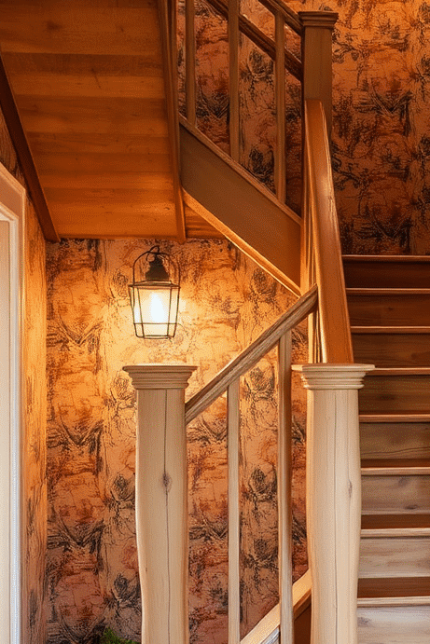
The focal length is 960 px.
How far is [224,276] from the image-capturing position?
4374 mm

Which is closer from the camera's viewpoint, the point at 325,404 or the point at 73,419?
the point at 325,404

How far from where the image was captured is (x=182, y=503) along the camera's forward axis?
8.91ft

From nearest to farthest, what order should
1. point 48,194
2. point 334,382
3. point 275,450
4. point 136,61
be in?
point 334,382 → point 136,61 → point 48,194 → point 275,450

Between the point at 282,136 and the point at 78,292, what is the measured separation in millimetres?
1156

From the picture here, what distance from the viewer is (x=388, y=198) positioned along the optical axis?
501cm

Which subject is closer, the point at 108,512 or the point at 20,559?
the point at 20,559

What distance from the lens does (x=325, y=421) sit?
2562 mm

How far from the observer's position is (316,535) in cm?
256

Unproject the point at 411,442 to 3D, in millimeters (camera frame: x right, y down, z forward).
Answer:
(733, 449, 3524)

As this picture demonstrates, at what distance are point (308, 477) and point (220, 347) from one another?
6.09ft

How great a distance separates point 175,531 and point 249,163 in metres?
2.54

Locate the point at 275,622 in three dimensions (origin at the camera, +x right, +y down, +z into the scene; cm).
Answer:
(19, 92, 293)

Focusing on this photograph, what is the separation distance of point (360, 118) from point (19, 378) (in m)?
2.49

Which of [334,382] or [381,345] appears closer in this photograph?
[334,382]

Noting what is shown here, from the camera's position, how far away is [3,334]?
3.35m

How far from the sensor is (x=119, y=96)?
10.4 ft

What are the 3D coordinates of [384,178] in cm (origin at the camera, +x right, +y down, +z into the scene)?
(89, -76, 501)

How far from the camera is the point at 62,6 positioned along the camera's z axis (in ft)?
9.22

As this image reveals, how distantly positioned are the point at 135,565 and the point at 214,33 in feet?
8.56

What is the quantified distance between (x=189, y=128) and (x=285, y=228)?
0.53 metres

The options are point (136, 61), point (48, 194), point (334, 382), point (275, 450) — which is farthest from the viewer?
point (275, 450)

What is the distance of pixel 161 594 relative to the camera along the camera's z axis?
2.68 metres
